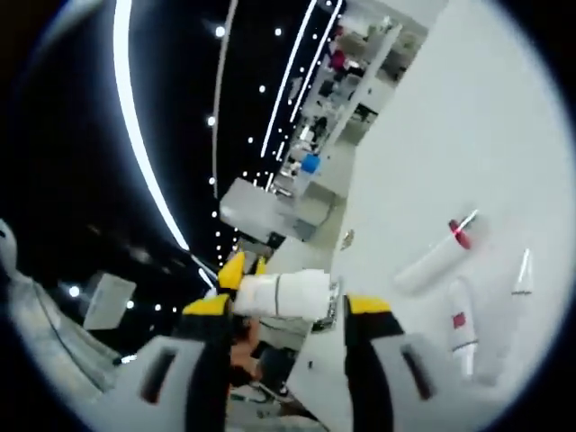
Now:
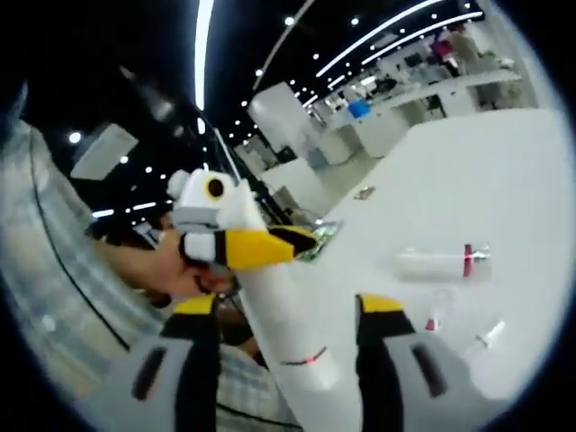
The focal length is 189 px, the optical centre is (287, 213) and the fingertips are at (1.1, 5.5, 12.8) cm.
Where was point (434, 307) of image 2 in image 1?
[455, 300]
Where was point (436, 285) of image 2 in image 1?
[447, 278]
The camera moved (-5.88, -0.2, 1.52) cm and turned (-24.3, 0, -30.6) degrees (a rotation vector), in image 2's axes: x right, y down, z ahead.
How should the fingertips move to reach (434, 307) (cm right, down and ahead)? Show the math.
Same point in image 1: (455, 300)
Lens distortion: too large to triangulate
Depth ≈ 15.5 cm
Right of the camera ≈ 17.9 cm
Down from the camera ≈ 11.5 cm
From the fingertips = (right, down, depth) - fingertips = (17.9, 11.5, 15.5) - (1.1, 5.5, 12.8) = (16.8, 6.0, 2.7) cm
Between the fingers? no
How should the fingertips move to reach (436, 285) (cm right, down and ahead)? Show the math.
Same point in image 1: (447, 278)
Lens distortion: too large to triangulate
Depth ≈ 19.0 cm
Right of the camera ≈ 21.3 cm
Down from the camera ≈ 10.3 cm
From the fingertips = (right, down, depth) - fingertips = (21.3, 10.3, 19.0) - (1.1, 5.5, 12.8) = (20.2, 4.8, 6.2) cm
Between the fingers? no
